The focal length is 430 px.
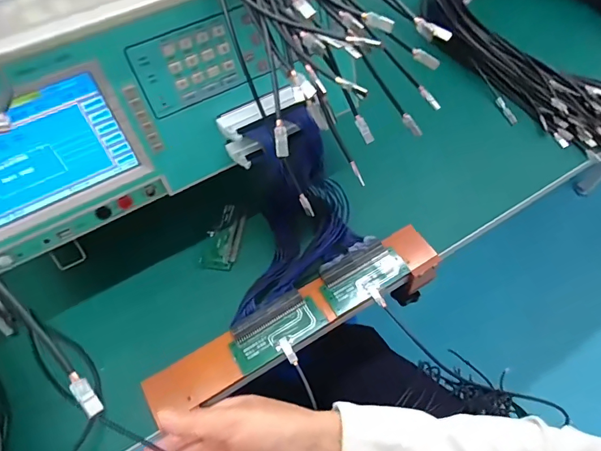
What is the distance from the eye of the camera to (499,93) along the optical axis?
2.014 feet

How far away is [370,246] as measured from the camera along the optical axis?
19.01 inches

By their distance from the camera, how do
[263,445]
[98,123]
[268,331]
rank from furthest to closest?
[268,331], [98,123], [263,445]

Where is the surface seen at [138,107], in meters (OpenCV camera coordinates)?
(-0.141, -0.102, 0.384)

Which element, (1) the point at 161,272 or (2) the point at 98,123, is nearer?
(2) the point at 98,123

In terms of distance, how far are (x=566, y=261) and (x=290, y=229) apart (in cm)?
108.1

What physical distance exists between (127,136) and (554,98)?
0.547 m

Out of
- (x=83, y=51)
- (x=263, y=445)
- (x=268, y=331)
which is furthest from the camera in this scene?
(x=268, y=331)

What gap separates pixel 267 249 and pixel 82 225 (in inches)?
7.51

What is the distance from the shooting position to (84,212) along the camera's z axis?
416 millimetres

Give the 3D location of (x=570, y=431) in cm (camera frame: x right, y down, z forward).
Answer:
(22.0, 16.8, 33.0)

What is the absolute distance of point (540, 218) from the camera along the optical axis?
114.8 centimetres

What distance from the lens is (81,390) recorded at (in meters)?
0.231

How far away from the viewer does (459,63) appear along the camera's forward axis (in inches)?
25.48

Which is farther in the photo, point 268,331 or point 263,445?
point 268,331

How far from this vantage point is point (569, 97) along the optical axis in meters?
0.574

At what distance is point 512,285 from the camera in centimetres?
129.7

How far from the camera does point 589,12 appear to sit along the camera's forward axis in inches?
28.28

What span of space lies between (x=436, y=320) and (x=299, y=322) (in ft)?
3.603

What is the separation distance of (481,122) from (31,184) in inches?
22.75

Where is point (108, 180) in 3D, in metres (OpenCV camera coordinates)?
(-0.179, -0.042, 0.412)

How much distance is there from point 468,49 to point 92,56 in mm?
524

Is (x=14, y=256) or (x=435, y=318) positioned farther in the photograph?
(x=435, y=318)
